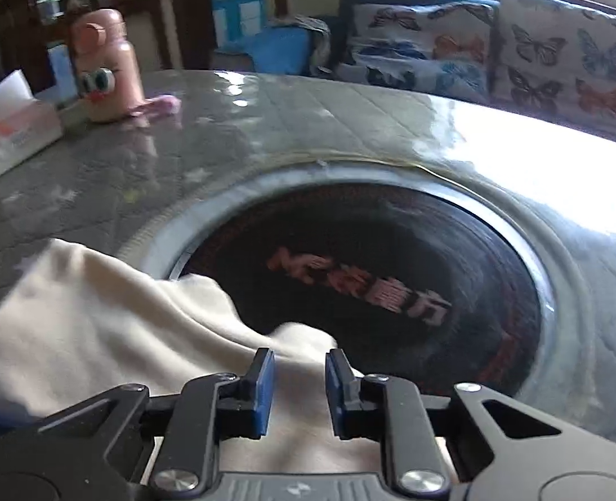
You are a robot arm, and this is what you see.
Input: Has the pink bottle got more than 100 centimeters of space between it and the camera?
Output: Nope.
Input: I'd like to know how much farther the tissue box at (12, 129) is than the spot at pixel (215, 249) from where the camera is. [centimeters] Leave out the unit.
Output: 12.7
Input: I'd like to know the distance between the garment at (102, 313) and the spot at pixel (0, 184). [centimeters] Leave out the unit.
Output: 33.5
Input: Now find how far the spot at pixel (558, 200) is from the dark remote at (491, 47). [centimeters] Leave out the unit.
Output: No dark remote in this image.
